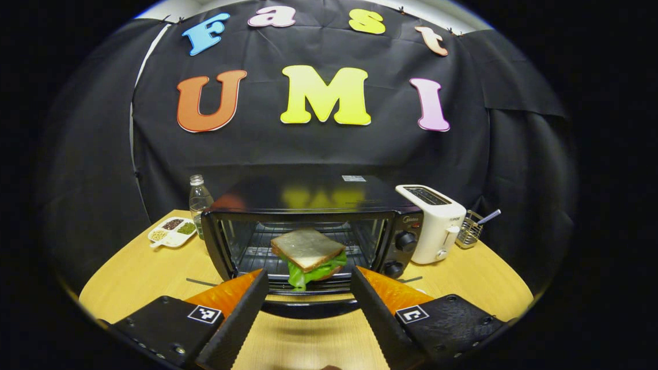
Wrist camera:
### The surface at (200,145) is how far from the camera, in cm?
56 cm, roughly.

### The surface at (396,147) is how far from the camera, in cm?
67 cm, roughly.

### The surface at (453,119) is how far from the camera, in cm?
64 cm, roughly.

